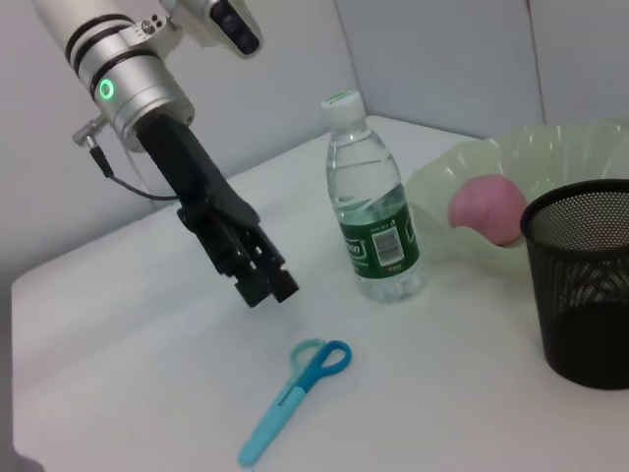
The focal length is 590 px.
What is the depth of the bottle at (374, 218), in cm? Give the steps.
Real size ≈ 17.8 cm
Edge pixels: (335, 95), (401, 299)
Size in the image = sqrt((401 - 335)^2 + (299 - 95)^2) = 214 px
Depth = focal length * real size / size in the image = 590 * 17.8 / 214 = 49.1 cm
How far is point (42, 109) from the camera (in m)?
0.80
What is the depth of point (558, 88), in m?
0.60
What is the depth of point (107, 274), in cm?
74.0
